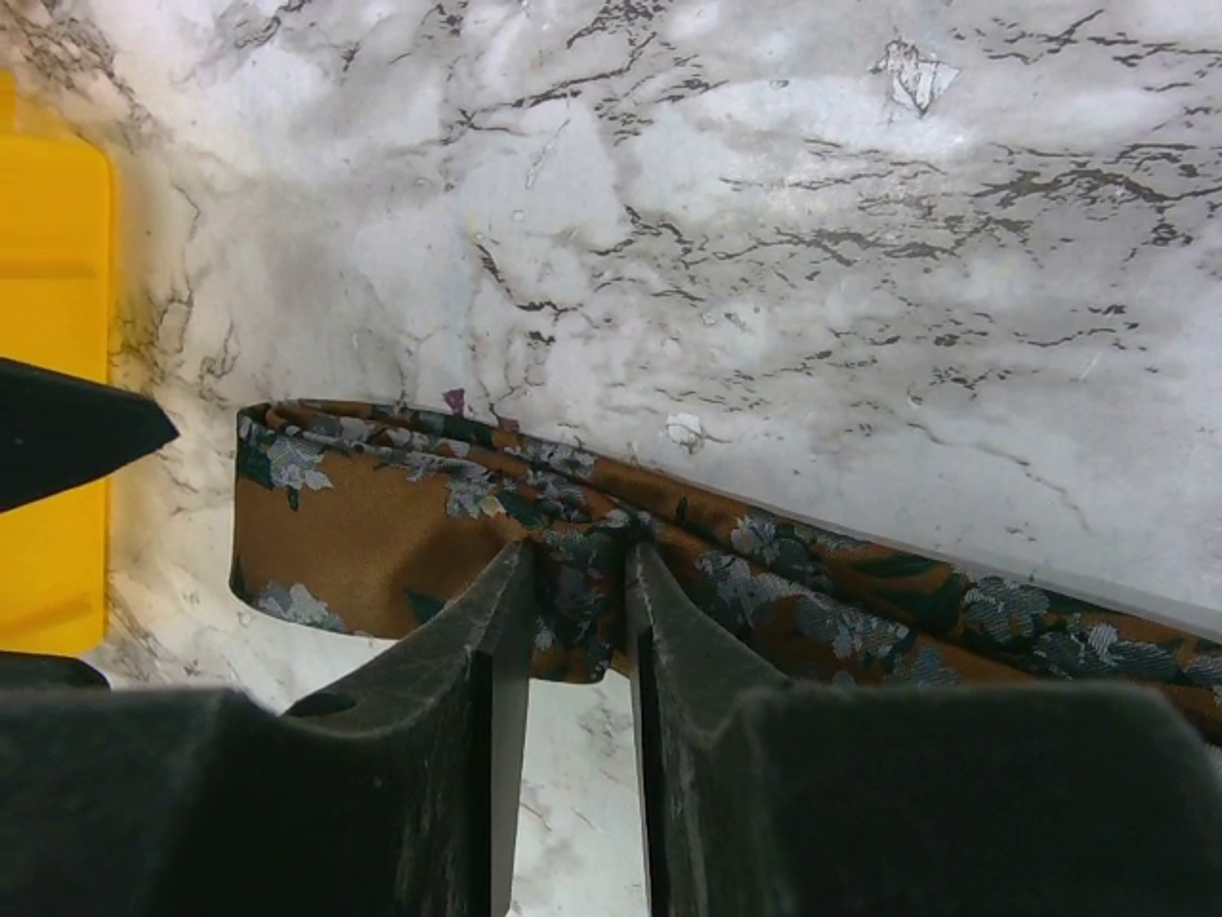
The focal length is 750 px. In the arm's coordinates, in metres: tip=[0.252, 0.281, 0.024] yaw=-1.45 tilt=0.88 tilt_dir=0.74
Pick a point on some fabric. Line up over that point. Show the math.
Fabric: pixel (375, 507)
Where the gripper would land: (587, 562)
Gap right in the image ≈ -0.034 m
Gap up in the image ≈ 0.011 m
Image right, in the arm's axes = (cos(yaw), sin(yaw)) = (cos(-1.45), sin(-1.45)) = (0.121, -0.993)
Image up, in the arm's axes = (-sin(yaw), cos(yaw)) = (0.993, 0.121)
Move = gap right * image right + gap up * image up = -0.034 * (0.121, -0.993) + 0.011 * (0.993, 0.121) = (0.007, 0.035) m
Target = tip + move = (0.252, 0.281) + (0.007, 0.035) = (0.259, 0.316) m
Distance to move = sqrt(0.007^2 + 0.035^2) = 0.036 m
Lined up before moving (within 0.02 m)? 0.036 >= 0.02, so no
